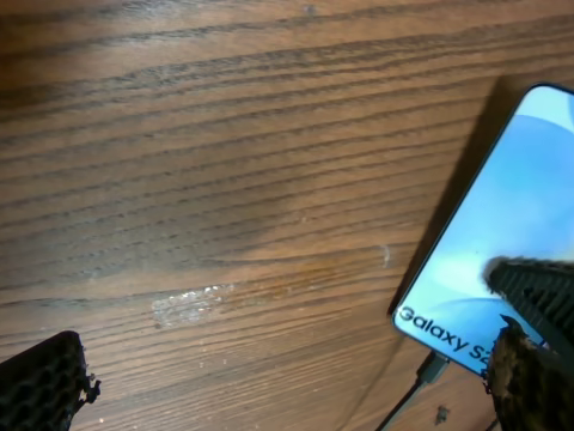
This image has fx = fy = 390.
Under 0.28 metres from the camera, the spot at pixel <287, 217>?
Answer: Yes
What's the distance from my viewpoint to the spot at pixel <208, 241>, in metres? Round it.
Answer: It's about 0.17 metres away.
